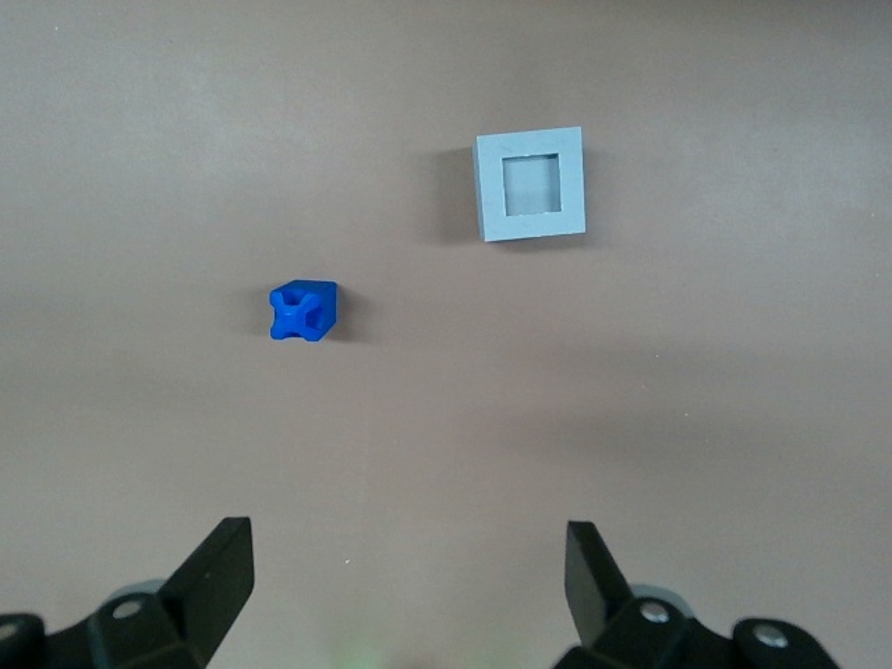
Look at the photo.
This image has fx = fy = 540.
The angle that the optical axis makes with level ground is 77°.
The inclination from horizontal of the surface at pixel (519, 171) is 4°.
